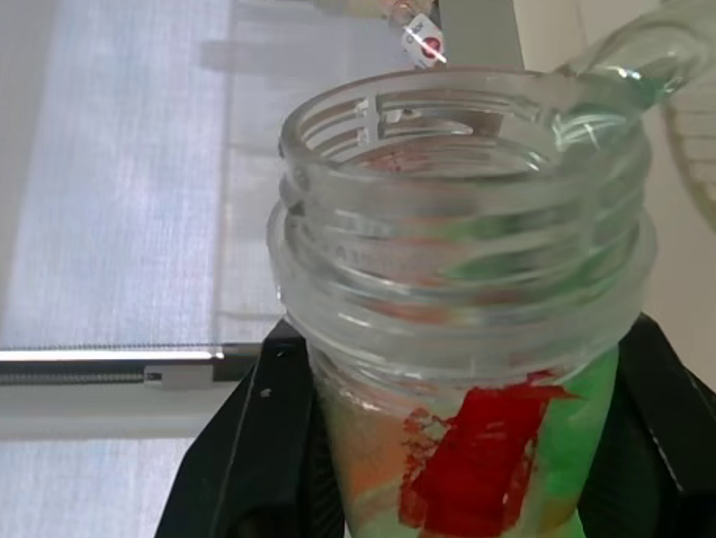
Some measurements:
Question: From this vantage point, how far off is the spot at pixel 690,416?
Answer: 0.061 meters, roughly.

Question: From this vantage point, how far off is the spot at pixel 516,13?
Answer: 0.427 meters, roughly.

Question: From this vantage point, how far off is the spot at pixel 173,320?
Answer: 0.795 meters, roughly.

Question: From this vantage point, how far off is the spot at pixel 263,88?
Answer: 0.881 meters, roughly.

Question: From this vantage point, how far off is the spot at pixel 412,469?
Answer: 0.062 meters, roughly.

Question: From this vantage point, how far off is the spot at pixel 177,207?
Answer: 0.832 meters, roughly.

